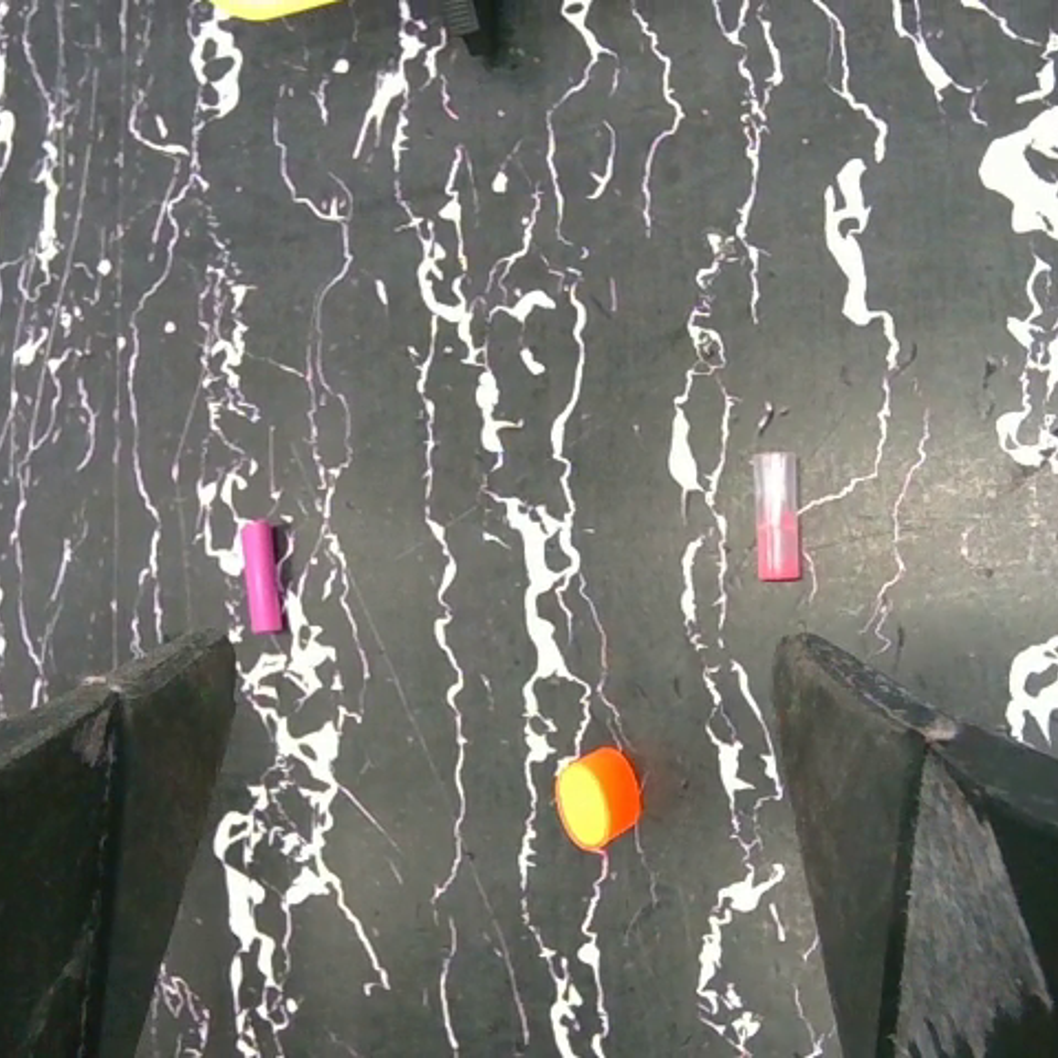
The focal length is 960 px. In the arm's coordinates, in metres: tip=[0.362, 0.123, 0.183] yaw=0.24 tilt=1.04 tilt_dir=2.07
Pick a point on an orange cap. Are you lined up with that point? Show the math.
Orange cap: pixel (596, 787)
Spot straight below the gripper: (731, 647)
Error right in the image ≈ -0.035 m
Error up in the image ≈ -0.042 m
Image right, in the arm's axes = (cos(yaw), sin(yaw)) = (cos(0.24), sin(0.24)) = (0.971, 0.238)
Image up, in the arm's axes = (-sin(yaw), cos(yaw)) = (-0.238, 0.971)
Move = error right × image right + error up × image up = -0.035 × (0.971, 0.238) + (-0.042) × (-0.238, 0.971) = (-0.024, -0.049) m
Goal = tip + move = (0.362, 0.123) + (-0.024, -0.049) = (0.338, 0.074) m
Distance to move = √((-0.024)² + (-0.049)²) = 0.055 m
Lined up (within 0.02 m)? 0.055 ≥ 0.02, so no
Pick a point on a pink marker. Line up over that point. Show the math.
Pink marker: pixel (256, 534)
Spot straight below the gripper: (731, 647)
Error right in the image ≈ -0.177 m
Error up in the image ≈ 0.043 m
Image right, in the arm's axes = (cos(yaw), sin(yaw)) = (cos(0.24), sin(0.24)) = (0.971, 0.238)
Image up, in the arm's axes = (-sin(yaw), cos(yaw)) = (-0.238, 0.971)
Move = error right × image right + error up × image up = -0.177 × (0.971, 0.238) + 0.043 × (-0.238, 0.971) = (-0.182, 0.000) m
Goal = tip + move = (0.362, 0.123) + (-0.182, 0.000) = (0.180, 0.123) m
Distance to move = √((-0.182)² + 0.000²) = 0.182 m
Already lined up (within 0.02 m)? 0.182 ≥ 0.02, so no
